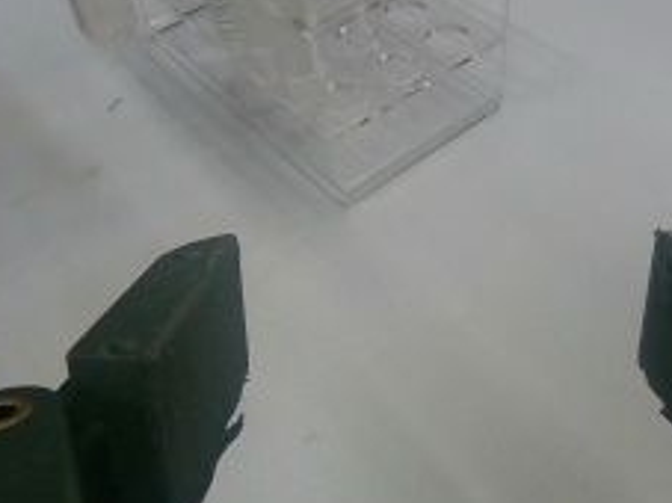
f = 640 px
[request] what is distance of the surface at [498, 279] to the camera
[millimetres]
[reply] 205 mm
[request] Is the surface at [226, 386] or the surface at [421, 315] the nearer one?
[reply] the surface at [226, 386]
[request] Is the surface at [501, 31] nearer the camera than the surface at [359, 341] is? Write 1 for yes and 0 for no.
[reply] 0
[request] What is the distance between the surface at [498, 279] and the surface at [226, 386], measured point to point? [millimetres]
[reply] 131 mm
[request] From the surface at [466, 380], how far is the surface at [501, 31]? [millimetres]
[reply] 174 mm
